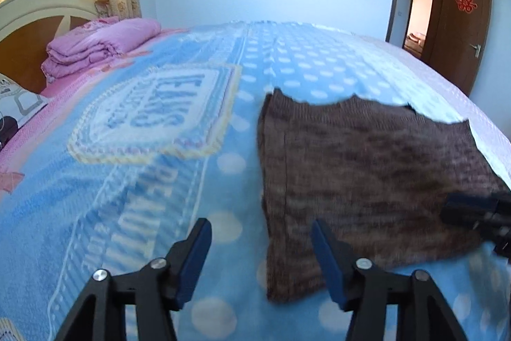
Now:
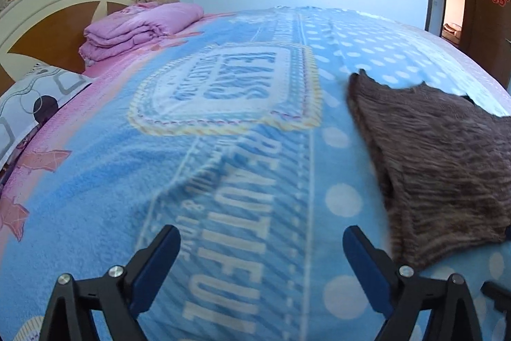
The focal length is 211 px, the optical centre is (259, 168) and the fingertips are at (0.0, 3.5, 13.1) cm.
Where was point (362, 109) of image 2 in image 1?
[266, 131]
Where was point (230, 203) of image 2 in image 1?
[128, 227]
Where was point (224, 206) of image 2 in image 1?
[123, 229]
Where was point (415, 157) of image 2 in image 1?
[312, 178]
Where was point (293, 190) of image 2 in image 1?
[177, 217]
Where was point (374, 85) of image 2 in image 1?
[288, 103]
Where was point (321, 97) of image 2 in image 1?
[229, 121]
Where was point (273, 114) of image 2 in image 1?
[175, 144]
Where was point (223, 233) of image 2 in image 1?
[120, 252]
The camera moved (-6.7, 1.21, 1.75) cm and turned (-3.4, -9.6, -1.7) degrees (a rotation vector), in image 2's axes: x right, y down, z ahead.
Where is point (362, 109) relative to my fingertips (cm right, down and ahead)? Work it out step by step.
Match in image 1: (266, 131)
Lens distortion: too large to triangulate
Depth by eye ≈ 21.8 cm
Right of the camera ≈ 12.1 cm
Down from the camera ≈ -6.8 cm
Offset = (right, down, depth) − fingertips = (12.1, -6.8, 21.8) − (0.0, 3.5, 13.1) = (12.1, -10.3, 8.7) cm
Would closing now pinch that exact spot? no
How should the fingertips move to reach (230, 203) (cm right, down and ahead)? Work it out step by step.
Match in image 1: (128, 227)
Lens distortion: too large to triangulate
Depth by eye ≈ 15.6 cm
Right of the camera = (x − centre x) × depth / focal length = (230 − 259) × 15.6 / 211 = -2.1 cm
Down from the camera = (y − centre y) × depth / focal length = (203 − 168) × 15.6 / 211 = 2.6 cm
Offset = (right, down, depth) − fingertips = (-2.1, 2.6, 15.6) − (0.0, 3.5, 13.1) = (-2.1, -0.9, 2.5) cm
Would closing now pinch that exact spot? no
